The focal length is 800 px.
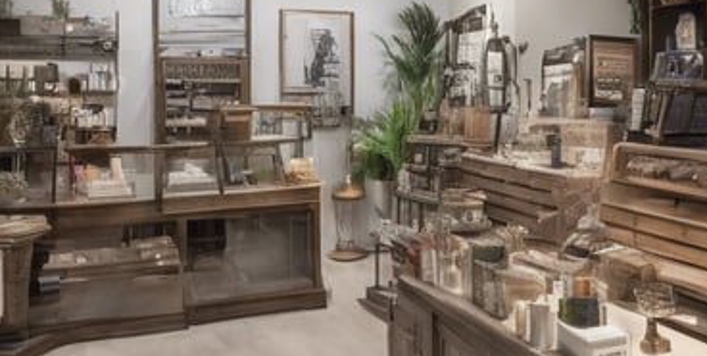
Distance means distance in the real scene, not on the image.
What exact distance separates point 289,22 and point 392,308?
20.4 feet

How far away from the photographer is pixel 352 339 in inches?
225

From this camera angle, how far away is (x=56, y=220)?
5.73 m

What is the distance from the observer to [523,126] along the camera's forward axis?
197 inches

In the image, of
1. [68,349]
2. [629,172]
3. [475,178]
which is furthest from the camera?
[68,349]

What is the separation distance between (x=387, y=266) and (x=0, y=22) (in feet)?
13.8

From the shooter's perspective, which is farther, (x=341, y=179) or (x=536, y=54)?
(x=341, y=179)

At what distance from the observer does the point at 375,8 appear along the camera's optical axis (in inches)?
357

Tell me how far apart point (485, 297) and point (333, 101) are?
22.3 feet

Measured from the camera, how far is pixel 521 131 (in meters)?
4.85

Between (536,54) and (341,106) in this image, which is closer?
(536,54)

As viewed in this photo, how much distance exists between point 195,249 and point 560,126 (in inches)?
120

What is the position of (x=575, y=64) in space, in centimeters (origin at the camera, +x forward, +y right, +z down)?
(606, 170, -87)

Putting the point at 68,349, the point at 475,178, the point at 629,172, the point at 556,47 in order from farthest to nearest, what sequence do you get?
the point at 556,47, the point at 68,349, the point at 475,178, the point at 629,172

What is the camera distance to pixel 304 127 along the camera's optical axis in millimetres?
8676

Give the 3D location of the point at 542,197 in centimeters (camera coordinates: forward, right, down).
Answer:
(368, 88, 9)

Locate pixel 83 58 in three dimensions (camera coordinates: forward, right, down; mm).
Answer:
(7965, -2590, -1144)

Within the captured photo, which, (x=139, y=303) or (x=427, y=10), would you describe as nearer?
(x=139, y=303)

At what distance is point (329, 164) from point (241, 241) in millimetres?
2859

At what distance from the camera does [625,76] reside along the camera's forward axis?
5.57 meters

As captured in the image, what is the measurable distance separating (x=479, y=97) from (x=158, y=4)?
3367 mm

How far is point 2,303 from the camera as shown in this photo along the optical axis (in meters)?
5.34

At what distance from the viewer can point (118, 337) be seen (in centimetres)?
589
